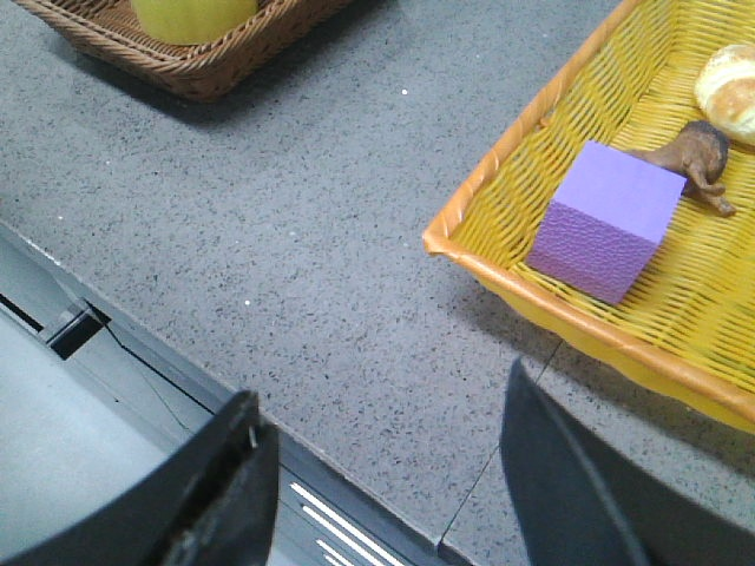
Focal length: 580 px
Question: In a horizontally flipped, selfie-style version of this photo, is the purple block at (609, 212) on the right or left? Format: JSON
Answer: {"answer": "left"}

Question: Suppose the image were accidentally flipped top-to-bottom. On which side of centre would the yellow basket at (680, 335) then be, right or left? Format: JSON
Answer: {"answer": "right"}

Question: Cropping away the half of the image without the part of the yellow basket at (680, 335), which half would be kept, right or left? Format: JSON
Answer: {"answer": "right"}

